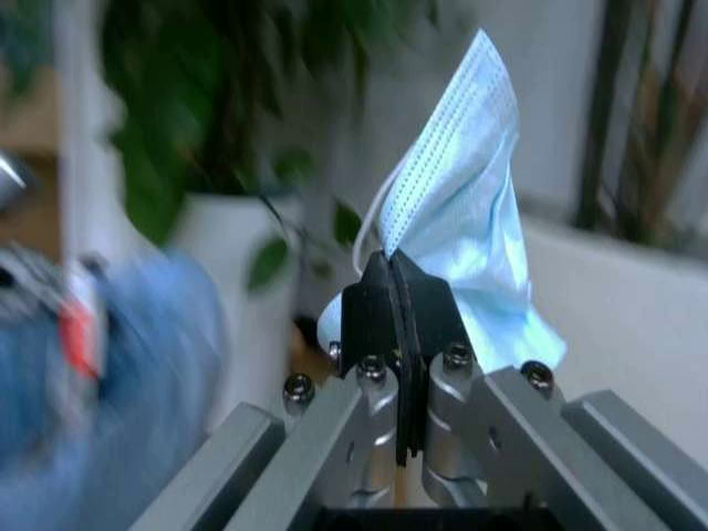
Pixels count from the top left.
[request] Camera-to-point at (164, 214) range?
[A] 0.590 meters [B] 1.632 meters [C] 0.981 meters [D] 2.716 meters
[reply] A
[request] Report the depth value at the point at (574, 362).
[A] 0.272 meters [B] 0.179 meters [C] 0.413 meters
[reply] A
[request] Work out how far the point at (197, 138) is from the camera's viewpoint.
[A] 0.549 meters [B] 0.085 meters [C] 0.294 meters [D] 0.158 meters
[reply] A
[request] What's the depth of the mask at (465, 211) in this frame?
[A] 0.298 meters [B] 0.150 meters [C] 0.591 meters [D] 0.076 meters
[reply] B
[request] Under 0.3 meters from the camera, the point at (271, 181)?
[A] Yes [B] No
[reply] B
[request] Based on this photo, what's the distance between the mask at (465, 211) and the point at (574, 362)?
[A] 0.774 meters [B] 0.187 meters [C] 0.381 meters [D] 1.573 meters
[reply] B
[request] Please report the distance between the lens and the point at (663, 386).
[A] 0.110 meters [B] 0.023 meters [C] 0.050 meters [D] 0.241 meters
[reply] D
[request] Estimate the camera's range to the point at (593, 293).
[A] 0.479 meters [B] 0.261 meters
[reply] B
